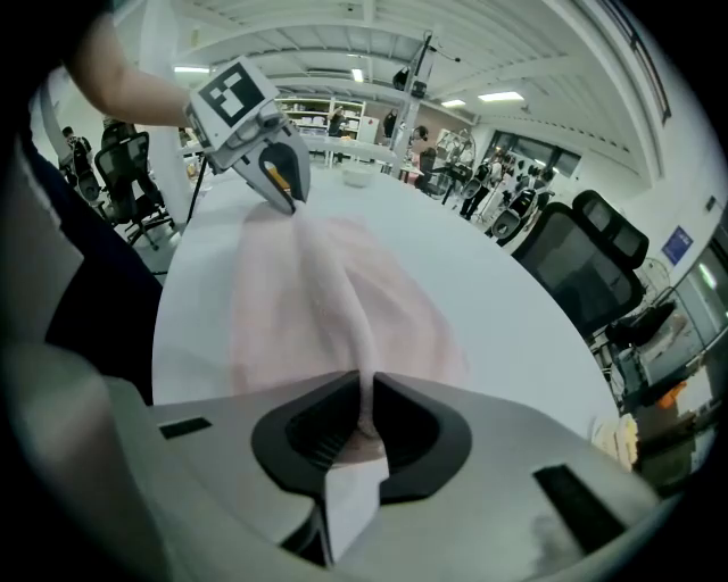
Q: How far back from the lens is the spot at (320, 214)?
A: 31.1 centimeters
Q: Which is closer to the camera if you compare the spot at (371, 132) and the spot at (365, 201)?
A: The spot at (365, 201)
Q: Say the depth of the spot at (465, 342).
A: 18.2 centimeters
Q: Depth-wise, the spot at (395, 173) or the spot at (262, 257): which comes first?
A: The spot at (262, 257)
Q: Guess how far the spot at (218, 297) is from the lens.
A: 16.2 centimeters
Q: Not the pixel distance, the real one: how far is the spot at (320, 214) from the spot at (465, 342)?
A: 31.9 centimeters
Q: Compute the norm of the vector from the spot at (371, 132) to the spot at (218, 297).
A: 589.7 centimeters
